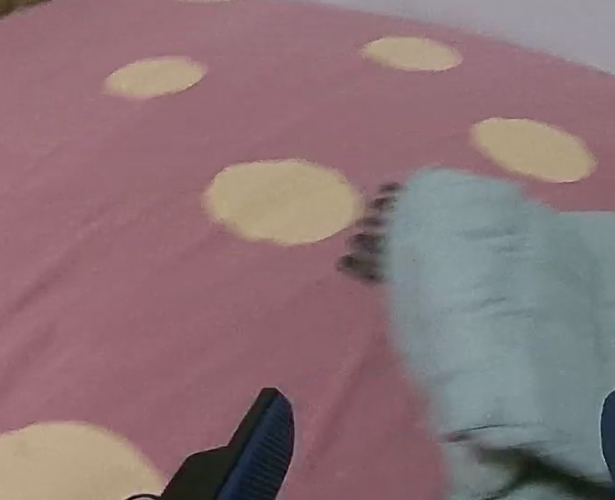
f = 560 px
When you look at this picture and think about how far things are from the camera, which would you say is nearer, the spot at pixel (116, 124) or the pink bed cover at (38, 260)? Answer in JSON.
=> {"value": "pink bed cover at (38, 260)"}
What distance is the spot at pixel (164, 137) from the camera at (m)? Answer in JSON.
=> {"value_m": 0.442}
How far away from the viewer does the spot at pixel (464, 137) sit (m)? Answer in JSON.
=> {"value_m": 0.451}
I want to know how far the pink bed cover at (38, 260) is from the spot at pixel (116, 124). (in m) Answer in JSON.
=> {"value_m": 0.176}
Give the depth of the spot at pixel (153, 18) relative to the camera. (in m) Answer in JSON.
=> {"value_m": 0.699}
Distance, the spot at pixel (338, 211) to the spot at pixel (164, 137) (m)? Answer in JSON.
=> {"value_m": 0.169}
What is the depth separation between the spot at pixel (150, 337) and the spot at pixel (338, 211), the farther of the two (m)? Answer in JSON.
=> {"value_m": 0.088}
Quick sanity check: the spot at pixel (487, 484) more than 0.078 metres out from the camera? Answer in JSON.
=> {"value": true}
